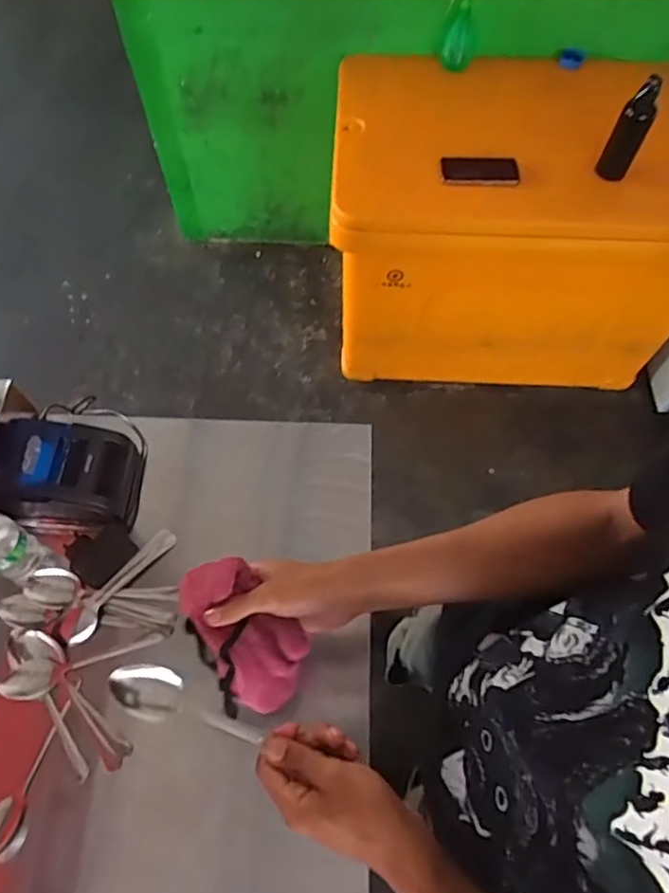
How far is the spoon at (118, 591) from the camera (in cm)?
74.5
